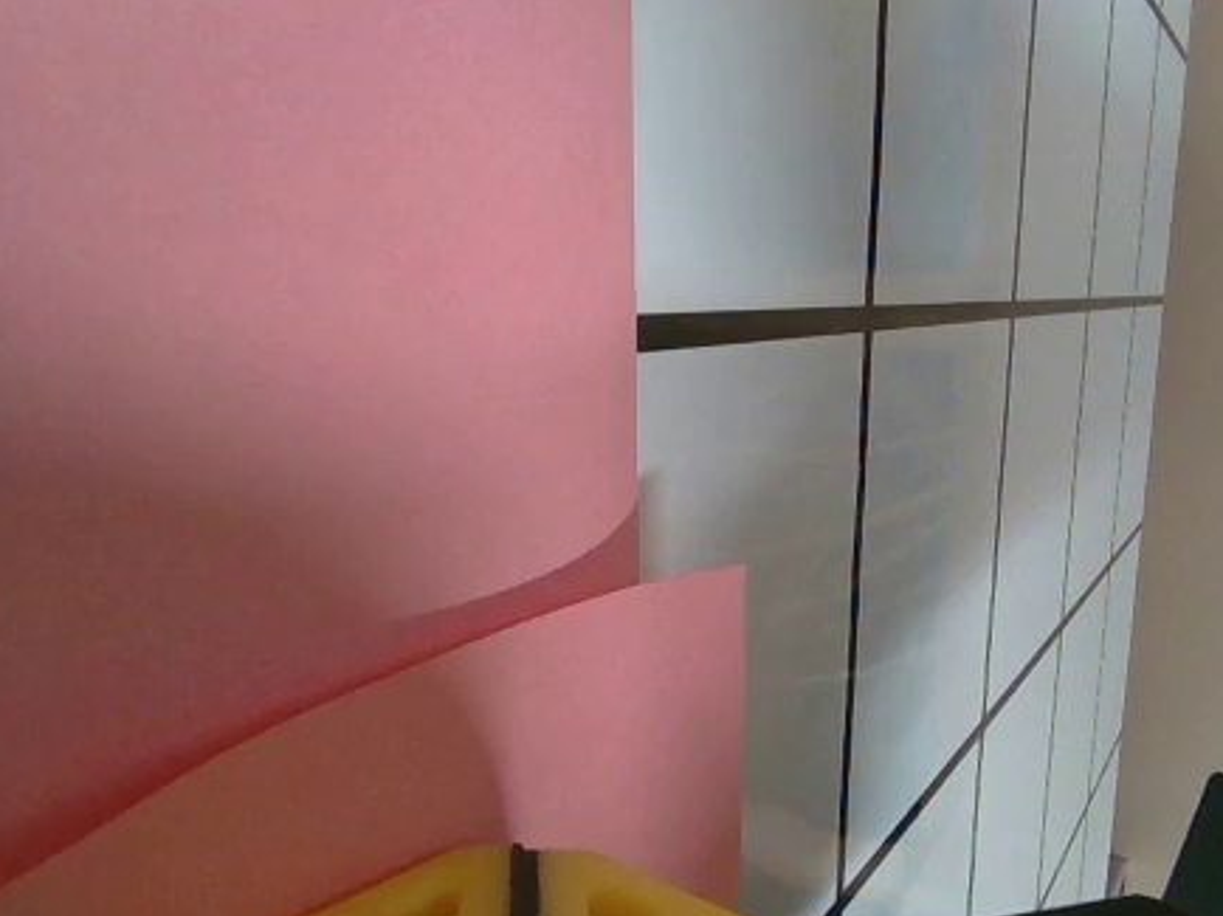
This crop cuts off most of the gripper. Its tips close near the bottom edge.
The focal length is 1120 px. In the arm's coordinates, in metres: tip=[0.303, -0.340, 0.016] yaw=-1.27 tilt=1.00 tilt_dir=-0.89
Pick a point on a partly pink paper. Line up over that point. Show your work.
Partly pink paper: pixel (584, 725)
Where the gripper would land: (447, 879)
Error right in the picture ≈ 0.021 m
Error up in the picture ≈ 0.008 m
Picture right, in the arm's axes = (cos(yaw), sin(yaw)) = (cos(-1.27), sin(-1.27)) = (0.296, -0.955)
Picture up, in the arm's axes = (-sin(yaw), cos(yaw)) = (0.955, 0.296)
Move = error right × picture right + error up × picture up = 0.021 × (0.296, -0.955) + 0.008 × (0.955, 0.296) = (0.014, -0.018) m
Target = tip + move = (0.303, -0.340) + (0.014, -0.018) = (0.317, -0.358) m
Distance to move = √(0.014² + (-0.018)²) = 0.023 m
Lined up already (within 0.02 m)? 0.023 ≥ 0.02, so no
